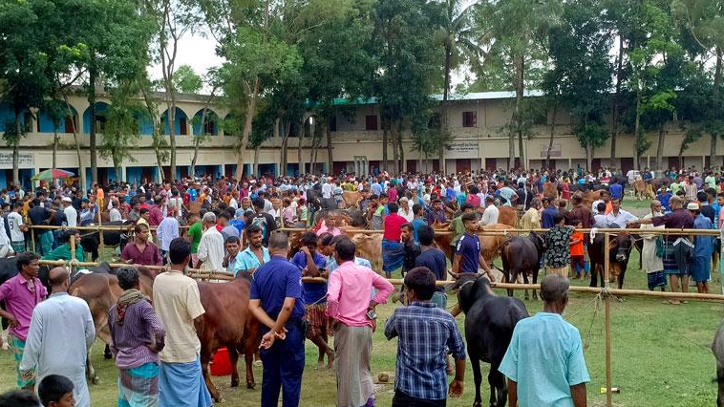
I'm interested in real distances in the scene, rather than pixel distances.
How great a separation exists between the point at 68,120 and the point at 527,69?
28.1 m

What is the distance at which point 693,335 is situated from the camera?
11.1 m

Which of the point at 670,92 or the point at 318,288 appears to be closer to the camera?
the point at 318,288

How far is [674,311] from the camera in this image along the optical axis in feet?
41.8

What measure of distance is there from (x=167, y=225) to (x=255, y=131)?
33.8 metres

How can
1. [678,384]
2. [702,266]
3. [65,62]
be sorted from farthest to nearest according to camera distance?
[65,62]
[702,266]
[678,384]

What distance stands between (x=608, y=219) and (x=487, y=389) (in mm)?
7627

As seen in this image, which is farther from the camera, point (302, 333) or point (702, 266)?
point (702, 266)

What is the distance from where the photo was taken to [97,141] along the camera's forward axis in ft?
141

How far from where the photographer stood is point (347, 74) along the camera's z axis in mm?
45533

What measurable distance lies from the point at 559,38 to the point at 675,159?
10251 mm

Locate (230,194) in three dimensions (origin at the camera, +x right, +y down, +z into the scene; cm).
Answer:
(-394, -27, 2514)

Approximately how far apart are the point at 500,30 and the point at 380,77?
724 centimetres

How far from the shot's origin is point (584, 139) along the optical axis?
49.1 metres

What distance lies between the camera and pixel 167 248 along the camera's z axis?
50.3 ft

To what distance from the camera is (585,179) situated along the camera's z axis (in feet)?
110

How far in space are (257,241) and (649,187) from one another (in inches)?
1149

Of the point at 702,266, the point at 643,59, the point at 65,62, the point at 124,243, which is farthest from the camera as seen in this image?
the point at 643,59

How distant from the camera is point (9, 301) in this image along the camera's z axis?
799 centimetres

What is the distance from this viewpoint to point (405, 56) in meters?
46.4

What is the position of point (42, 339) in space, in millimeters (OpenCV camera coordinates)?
(-2444, 1040, 6327)

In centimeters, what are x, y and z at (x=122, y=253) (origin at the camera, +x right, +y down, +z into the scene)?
(-335, 70, 1164)

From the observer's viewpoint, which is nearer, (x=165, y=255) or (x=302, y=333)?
(x=302, y=333)
